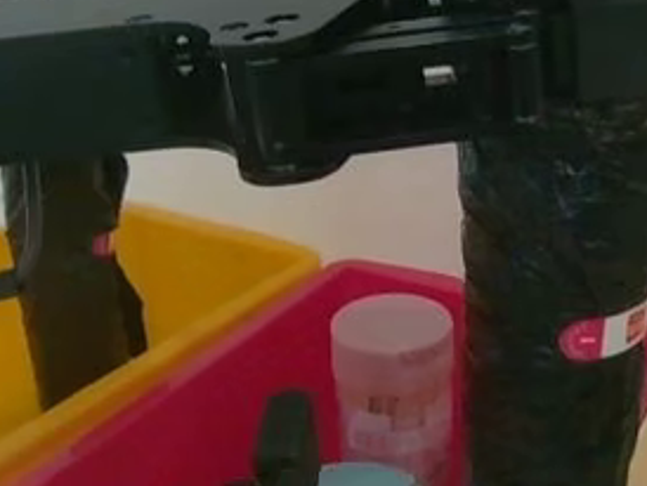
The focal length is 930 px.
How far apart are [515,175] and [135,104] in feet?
0.234

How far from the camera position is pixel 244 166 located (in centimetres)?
16.2

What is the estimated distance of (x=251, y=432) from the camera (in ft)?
1.359

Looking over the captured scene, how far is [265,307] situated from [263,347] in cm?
2.5

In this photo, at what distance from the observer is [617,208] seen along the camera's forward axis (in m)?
0.169

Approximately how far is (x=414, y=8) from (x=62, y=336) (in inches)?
12.28

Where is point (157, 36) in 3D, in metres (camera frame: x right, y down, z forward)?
(-0.029, -0.037, 0.170)

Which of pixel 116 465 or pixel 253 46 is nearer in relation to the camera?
pixel 253 46

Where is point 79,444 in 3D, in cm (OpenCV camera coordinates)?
(-8.3, 7.0, 34.0)

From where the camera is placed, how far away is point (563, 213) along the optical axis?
17.1cm

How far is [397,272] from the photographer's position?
45.3 centimetres

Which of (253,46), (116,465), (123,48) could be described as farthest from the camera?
(116,465)

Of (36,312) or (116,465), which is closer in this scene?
(116,465)

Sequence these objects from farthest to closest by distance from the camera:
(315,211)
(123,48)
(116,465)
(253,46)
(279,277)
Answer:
(315,211) → (279,277) → (116,465) → (123,48) → (253,46)

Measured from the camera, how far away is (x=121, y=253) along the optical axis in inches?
21.57

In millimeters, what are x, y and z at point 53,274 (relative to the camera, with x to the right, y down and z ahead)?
(-119, 14, 442)

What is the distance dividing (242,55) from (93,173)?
11.51 inches

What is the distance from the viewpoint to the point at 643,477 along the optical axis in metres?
0.314

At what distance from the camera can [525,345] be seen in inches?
7.50

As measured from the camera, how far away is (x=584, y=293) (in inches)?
7.06

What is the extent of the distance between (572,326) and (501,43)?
0.065 metres

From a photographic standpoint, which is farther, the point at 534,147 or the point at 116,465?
the point at 116,465

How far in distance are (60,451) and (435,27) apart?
0.776 ft
